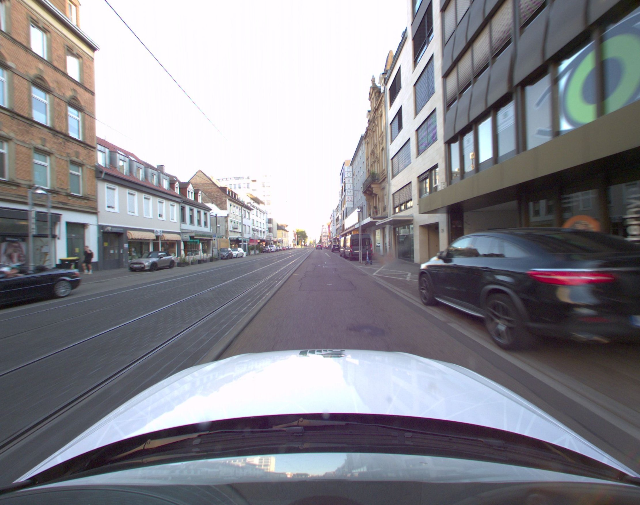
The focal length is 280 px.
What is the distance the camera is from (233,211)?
53236 mm

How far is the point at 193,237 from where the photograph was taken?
118 ft

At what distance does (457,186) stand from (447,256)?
582cm

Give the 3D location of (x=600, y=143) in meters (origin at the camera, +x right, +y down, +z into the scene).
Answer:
(5.26, -2.02, 5.22)

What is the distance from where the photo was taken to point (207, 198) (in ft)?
165

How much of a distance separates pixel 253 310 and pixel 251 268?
12.3 m

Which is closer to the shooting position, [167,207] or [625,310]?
[625,310]

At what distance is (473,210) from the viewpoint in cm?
1441

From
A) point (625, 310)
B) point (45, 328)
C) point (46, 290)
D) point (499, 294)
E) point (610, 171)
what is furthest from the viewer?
point (46, 290)

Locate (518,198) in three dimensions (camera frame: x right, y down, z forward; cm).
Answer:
(672, -182, 942)

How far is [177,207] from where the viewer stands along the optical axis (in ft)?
106

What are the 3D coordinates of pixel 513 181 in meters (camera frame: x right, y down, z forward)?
(5.24, -1.91, 7.55)

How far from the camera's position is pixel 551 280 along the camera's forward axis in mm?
3315

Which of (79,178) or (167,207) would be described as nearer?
(79,178)

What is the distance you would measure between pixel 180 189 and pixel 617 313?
40.7m

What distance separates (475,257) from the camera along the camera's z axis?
488 cm

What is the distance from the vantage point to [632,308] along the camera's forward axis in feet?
10.0

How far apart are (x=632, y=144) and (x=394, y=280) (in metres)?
7.68

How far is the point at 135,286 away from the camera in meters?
11.1

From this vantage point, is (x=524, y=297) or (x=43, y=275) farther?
(x=43, y=275)

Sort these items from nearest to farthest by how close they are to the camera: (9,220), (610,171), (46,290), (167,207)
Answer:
1. (610,171)
2. (46,290)
3. (9,220)
4. (167,207)

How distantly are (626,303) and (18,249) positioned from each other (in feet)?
77.9

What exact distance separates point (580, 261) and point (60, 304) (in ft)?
37.4
